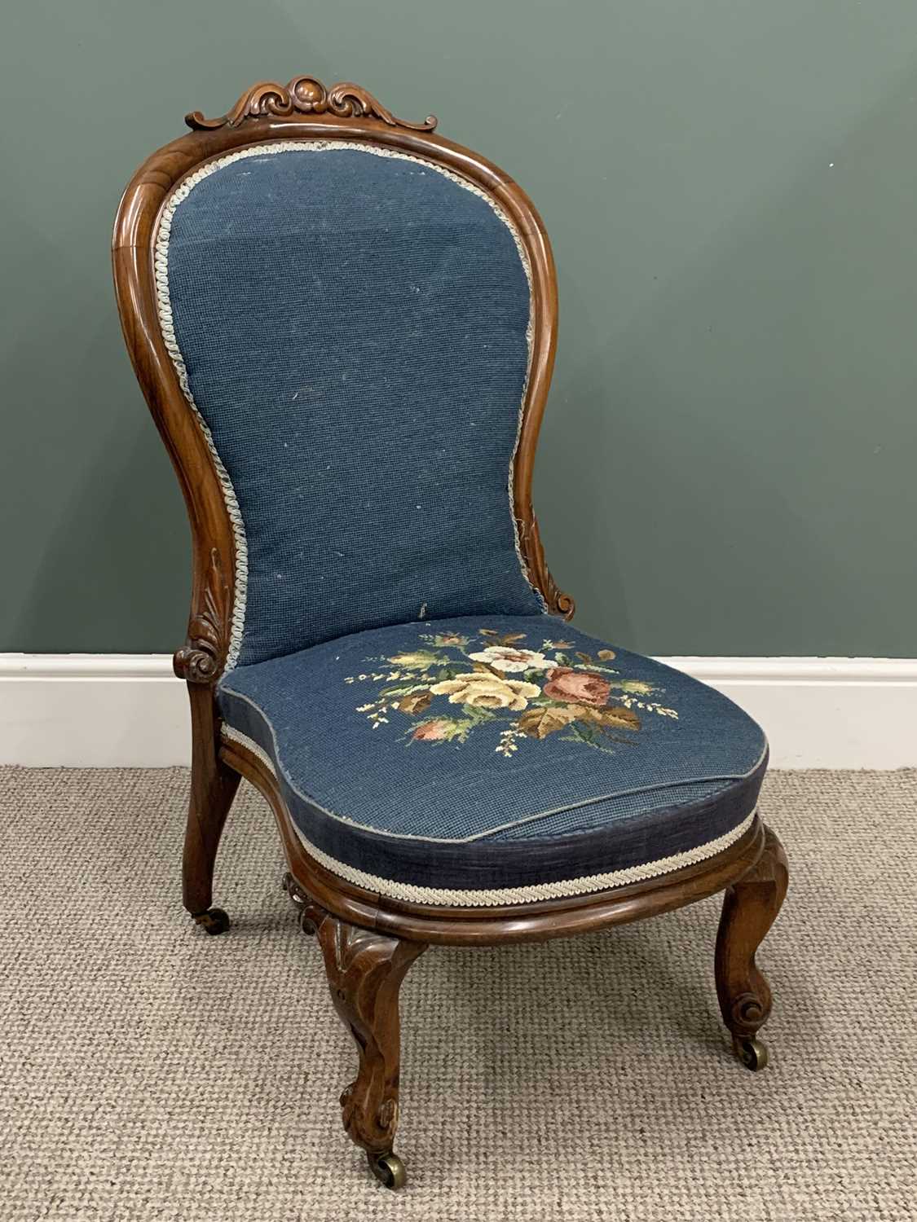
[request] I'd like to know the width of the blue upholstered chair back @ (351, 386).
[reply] 1.2 ft
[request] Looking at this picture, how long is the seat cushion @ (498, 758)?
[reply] 1.6 ft
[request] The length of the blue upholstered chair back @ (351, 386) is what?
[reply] 1.7 ft
